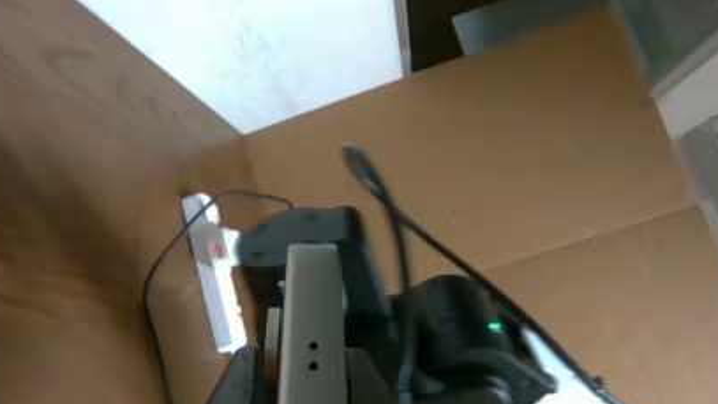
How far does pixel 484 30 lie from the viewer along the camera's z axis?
112.4cm

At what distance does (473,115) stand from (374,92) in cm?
19.8

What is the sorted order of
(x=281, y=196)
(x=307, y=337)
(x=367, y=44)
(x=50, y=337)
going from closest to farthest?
(x=307, y=337) → (x=50, y=337) → (x=367, y=44) → (x=281, y=196)

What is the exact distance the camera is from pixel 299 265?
0.330ft

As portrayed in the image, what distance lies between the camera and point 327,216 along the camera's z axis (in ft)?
1.027

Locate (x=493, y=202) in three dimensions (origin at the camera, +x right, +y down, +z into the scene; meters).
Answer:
(0.240, -0.001, 1.059)

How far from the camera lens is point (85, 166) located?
526mm

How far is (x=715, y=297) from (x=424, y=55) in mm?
646

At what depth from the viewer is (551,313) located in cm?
101.1

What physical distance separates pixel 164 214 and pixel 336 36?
0.406 metres

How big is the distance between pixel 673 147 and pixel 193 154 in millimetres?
808

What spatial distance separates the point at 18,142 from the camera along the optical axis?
435 millimetres

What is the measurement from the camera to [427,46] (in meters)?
1.114

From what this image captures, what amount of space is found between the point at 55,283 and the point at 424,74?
0.846 meters

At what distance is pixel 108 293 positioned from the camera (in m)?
0.503

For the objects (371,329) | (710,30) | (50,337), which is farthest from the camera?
(710,30)

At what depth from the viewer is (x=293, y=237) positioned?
0.300 meters

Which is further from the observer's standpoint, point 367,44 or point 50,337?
point 367,44

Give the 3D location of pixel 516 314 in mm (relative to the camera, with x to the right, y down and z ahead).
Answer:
(90, 65, 341)

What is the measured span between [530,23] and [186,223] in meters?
0.769

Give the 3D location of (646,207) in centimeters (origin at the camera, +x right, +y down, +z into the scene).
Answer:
(48.8, 0.8, 101.2)

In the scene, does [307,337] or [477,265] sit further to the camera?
[477,265]

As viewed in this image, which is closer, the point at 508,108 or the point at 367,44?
the point at 367,44
